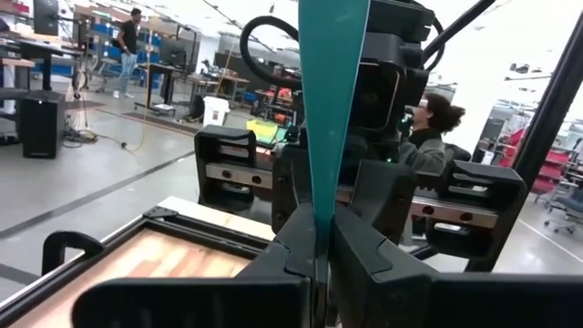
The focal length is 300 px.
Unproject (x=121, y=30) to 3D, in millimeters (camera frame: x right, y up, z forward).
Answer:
(-2827, 2236, 4803)

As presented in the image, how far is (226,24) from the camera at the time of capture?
517.6 cm

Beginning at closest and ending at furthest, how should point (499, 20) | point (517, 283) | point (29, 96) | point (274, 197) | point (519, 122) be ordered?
point (517, 283)
point (274, 197)
point (29, 96)
point (499, 20)
point (519, 122)

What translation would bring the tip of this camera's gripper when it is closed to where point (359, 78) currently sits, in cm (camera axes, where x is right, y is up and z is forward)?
(2.6, 6.6, 4.9)

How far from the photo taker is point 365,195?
0.15 m

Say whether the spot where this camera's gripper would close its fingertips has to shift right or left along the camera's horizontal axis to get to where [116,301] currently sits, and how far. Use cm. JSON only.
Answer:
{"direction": "left", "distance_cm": 3.1}

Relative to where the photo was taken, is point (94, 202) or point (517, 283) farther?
point (94, 202)

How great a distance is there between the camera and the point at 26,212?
6.859ft

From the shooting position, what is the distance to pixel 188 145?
4566 millimetres

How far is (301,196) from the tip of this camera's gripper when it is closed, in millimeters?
40

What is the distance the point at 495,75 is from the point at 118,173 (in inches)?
202.53

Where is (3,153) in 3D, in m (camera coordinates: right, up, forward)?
(-2.854, 0.126, 2.871)

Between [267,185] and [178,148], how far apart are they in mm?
4466

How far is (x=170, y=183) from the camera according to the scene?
10.219 ft

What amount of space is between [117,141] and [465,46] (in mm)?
5184

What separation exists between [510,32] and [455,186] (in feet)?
17.41

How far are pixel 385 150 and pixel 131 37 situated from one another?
233.52 inches

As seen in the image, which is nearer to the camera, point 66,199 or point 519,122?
point 66,199

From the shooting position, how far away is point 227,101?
5212 millimetres

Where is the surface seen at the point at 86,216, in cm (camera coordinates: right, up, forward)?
(-157.6, -38.1, 222.0)

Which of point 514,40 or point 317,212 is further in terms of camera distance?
point 514,40

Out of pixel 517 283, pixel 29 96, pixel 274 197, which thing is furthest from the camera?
pixel 29 96

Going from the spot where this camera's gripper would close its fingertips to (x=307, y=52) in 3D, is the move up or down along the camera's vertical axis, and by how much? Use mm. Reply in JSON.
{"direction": "up", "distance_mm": 50}

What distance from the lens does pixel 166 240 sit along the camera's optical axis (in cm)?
65.2

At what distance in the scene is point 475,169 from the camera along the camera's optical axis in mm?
155

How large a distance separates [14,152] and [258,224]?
11.400 feet

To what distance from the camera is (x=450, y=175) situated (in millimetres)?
164
